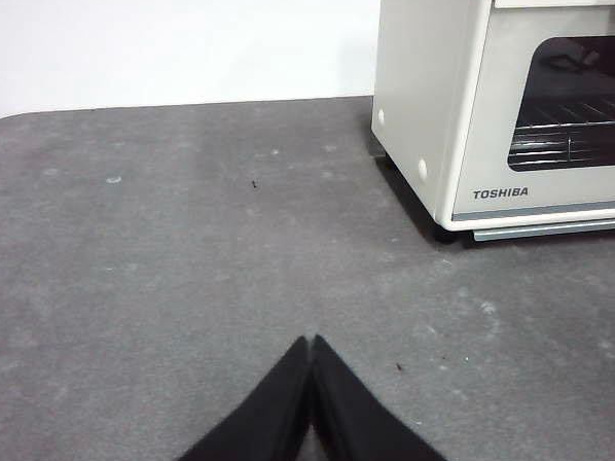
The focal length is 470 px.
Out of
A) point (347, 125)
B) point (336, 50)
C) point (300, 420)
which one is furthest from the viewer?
point (336, 50)

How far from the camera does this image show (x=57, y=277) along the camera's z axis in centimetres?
34.3

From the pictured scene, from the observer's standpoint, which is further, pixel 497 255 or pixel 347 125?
pixel 347 125

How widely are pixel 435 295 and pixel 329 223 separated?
0.12 m

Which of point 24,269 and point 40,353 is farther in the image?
point 24,269

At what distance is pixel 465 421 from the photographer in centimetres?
24.0

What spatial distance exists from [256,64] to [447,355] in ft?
1.73

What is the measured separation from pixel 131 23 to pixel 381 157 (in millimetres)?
379

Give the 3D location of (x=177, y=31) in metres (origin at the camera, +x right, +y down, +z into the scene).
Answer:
(-0.174, -0.267, 0.634)

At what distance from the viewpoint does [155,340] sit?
0.29 m

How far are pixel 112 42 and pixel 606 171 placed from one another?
0.59 metres

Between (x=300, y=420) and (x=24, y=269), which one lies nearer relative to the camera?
(x=300, y=420)

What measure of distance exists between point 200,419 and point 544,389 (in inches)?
7.37

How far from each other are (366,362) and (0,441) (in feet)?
0.64

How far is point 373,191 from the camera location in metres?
0.46

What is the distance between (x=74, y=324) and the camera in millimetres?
302

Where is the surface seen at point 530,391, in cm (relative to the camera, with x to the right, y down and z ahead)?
(12.2, 8.8, 25.6)

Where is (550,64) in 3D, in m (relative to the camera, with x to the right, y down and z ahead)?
(0.149, -0.102, 0.289)

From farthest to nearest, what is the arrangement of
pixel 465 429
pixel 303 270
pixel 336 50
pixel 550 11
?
pixel 336 50, pixel 303 270, pixel 550 11, pixel 465 429

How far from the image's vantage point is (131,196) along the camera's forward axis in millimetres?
449

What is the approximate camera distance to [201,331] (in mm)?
296

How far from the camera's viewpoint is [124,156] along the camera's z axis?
0.53 meters

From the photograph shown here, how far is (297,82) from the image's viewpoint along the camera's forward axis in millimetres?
698
